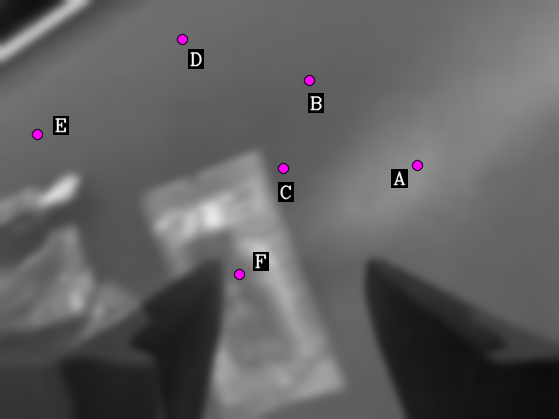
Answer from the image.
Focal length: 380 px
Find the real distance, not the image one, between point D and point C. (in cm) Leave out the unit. 7.2
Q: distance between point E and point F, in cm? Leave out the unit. 10.9
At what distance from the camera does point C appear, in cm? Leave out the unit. 16.9
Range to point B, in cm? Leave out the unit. 16.9
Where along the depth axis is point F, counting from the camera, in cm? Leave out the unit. 16.6
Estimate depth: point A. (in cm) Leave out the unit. 17.3
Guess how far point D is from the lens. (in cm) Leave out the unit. 16.5
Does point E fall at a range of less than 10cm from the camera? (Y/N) N
